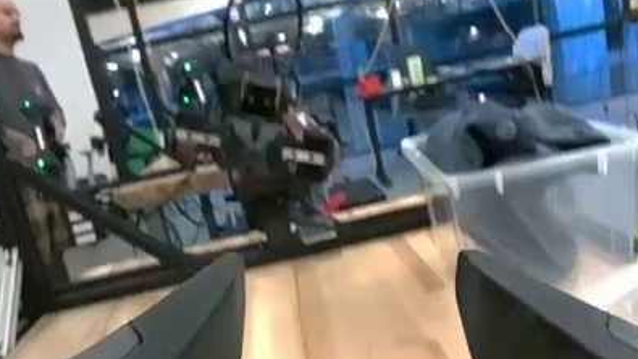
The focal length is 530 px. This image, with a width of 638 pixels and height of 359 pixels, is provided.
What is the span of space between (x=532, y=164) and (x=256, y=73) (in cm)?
33.5

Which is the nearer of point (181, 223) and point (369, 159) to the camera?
point (181, 223)

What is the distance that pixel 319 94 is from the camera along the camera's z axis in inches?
189.43

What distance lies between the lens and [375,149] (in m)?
4.873

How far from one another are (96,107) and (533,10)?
3764 mm

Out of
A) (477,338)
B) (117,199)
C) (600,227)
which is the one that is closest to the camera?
(477,338)

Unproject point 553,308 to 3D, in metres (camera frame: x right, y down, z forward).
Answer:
(0.036, 0.020, 0.080)

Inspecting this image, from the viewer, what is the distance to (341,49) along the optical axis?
471.4 cm

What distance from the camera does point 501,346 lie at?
0.091m

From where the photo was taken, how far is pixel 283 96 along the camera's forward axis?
618mm

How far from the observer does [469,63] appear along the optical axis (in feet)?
15.466

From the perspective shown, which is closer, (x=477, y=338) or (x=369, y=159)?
(x=477, y=338)

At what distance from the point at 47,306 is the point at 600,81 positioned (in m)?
4.890

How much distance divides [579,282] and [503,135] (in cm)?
15.4

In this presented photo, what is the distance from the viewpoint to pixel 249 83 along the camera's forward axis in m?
0.617

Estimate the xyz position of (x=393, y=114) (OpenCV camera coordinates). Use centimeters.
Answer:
(67.2, -59.2, 481.7)

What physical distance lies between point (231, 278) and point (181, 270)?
70.9cm

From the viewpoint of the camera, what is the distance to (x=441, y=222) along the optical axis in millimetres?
537

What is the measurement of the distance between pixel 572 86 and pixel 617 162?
4.735 meters

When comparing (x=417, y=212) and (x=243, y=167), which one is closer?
(x=243, y=167)

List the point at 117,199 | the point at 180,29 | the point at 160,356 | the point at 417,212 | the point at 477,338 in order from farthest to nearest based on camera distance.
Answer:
the point at 180,29, the point at 117,199, the point at 417,212, the point at 477,338, the point at 160,356

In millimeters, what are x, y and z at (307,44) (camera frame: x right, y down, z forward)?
(-103, -1201, 4728)

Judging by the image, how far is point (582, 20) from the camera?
4553 mm
